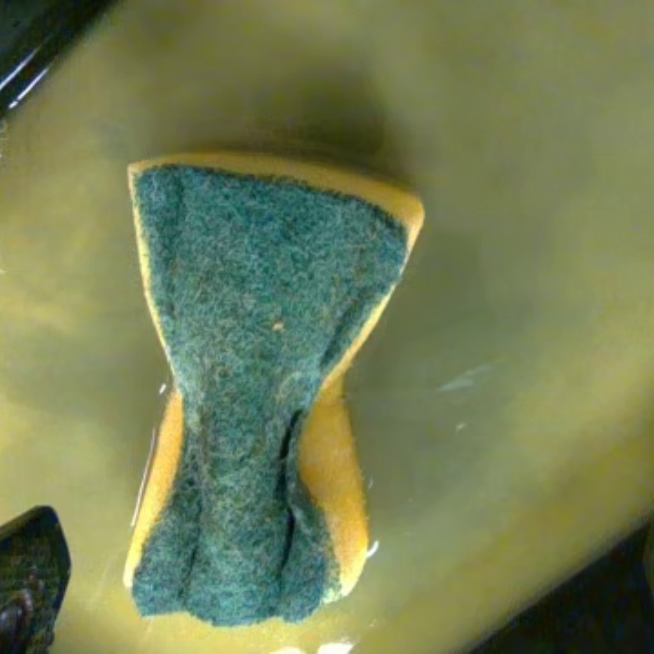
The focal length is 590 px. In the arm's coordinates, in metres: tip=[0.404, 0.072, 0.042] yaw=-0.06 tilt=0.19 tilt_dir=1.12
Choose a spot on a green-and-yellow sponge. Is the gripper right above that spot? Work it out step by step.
Green-and-yellow sponge: at (255, 393)
Going straight down, the gripper lands at: (344, 429)
Error right in the image ≈ -0.018 m
Error up in the image ≈ 0.017 m
Image right, in the arm's axes = (cos(yaw), sin(yaw)) = (cos(-0.06), sin(-0.06)) = (0.998, -0.060)
Image up, in the arm's axes = (-sin(yaw), cos(yaw)) = (0.060, 0.998)
Move = error right × image right + error up × image up = -0.018 × (0.998, -0.060) + 0.017 × (0.060, 0.998) = (-0.017, 0.018) m
Goal = tip + move = (0.404, 0.072) + (-0.017, 0.018) = (0.387, 0.090) m
Distance to move = √((-0.017)² + 0.018²) = 0.025 m
Lined up (within 0.02 m)? 0.025 ≥ 0.02, so no
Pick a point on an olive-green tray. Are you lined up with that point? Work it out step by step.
Olive-green tray: at (633, 217)
Going straight down, the gripper lands at: (344, 429)
Error right in the image ≈ 0.065 m
Error up in the image ≈ 0.047 m
Image right, in the arm's axes = (cos(yaw), sin(yaw)) = (cos(-0.06), sin(-0.06)) = (0.998, -0.060)
Image up, in the arm's axes = (-sin(yaw), cos(yaw)) = (0.060, 0.998)
Move = error right × image right + error up × image up = 0.065 × (0.998, -0.060) + 0.047 × (0.060, 0.998) = (0.068, 0.043) m
Goal = tip + move = (0.404, 0.072) + (0.068, 0.043) = (0.472, 0.115) m
Distance to move = √(0.068² + 0.043²) = 0.080 m
Lined up (within 0.02 m)? 0.080 ≥ 0.02, so no
